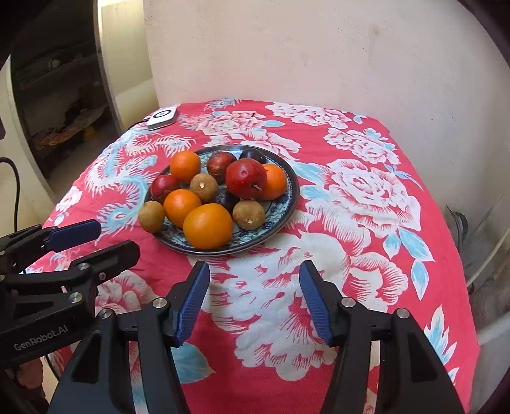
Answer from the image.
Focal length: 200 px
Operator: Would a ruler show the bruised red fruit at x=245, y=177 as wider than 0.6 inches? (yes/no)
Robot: yes
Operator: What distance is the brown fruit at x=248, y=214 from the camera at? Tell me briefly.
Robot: 5.8 inches.
